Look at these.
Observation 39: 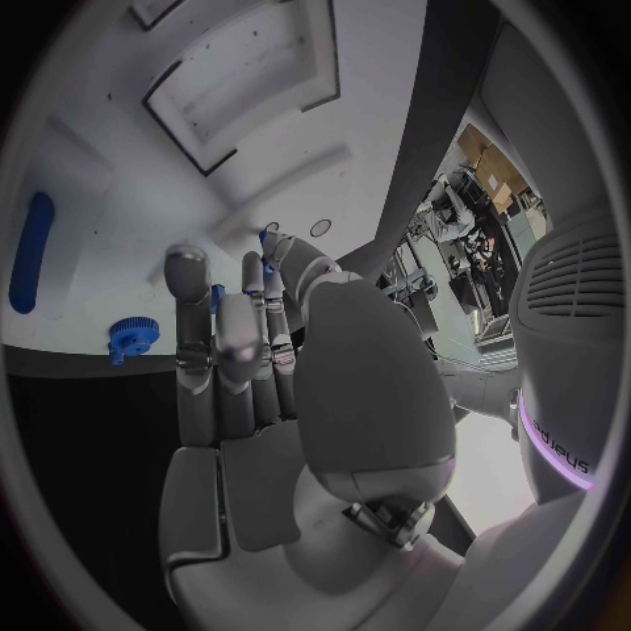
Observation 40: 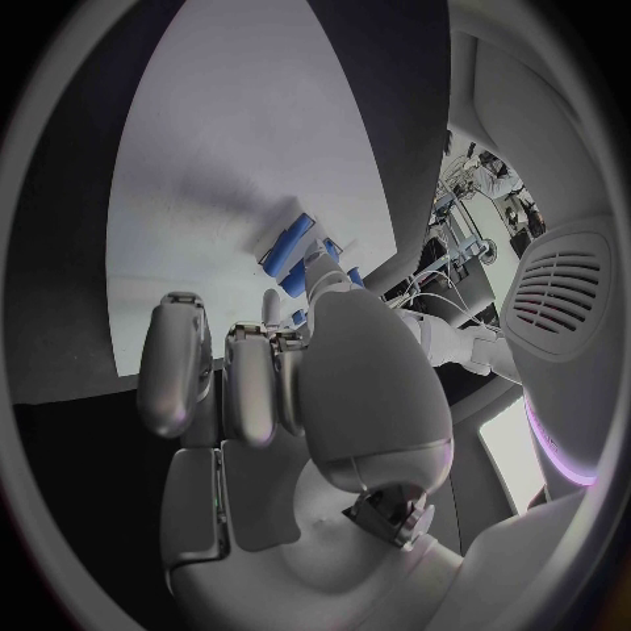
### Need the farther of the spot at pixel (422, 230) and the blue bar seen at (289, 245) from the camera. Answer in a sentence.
Of the spot at pixel (422, 230) and the blue bar seen at (289, 245), the one sitting further away is the spot at pixel (422, 230).

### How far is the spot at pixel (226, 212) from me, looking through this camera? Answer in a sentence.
The spot at pixel (226, 212) sits 10.5 cm from the camera.

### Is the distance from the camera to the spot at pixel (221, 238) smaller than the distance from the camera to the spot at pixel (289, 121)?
No

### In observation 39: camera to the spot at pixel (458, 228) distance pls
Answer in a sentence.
The camera sees the spot at pixel (458, 228) at a depth of 183.0 cm.

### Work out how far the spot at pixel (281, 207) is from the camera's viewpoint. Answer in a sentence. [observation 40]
The distance from the camera to the spot at pixel (281, 207) is 12.7 cm.

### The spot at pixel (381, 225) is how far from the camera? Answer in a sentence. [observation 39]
The distance from the camera to the spot at pixel (381, 225) is 23.3 cm.

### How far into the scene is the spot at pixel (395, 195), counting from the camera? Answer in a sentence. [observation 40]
Looking through the camera, the spot at pixel (395, 195) is about 17.6 cm away.

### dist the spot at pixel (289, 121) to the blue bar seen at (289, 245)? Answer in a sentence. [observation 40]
From the spot at pixel (289, 121) to the blue bar seen at (289, 245) it is 7.3 cm.

